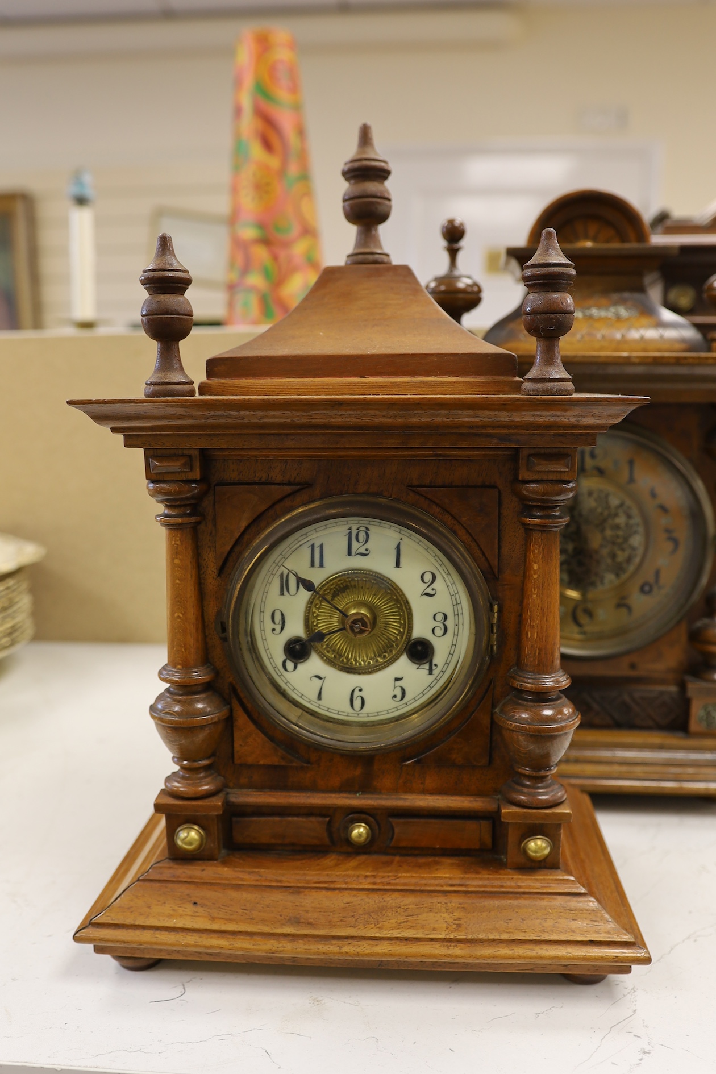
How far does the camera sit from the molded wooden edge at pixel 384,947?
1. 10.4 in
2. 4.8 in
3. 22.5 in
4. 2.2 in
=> 3
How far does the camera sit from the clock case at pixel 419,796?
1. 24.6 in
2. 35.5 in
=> 1
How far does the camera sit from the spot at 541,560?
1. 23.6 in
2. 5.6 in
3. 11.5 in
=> 1
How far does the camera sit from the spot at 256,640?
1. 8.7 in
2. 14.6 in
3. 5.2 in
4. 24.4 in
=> 4
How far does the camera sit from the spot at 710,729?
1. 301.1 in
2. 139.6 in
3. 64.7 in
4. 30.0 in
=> 4
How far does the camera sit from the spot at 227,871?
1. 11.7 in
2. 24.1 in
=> 2
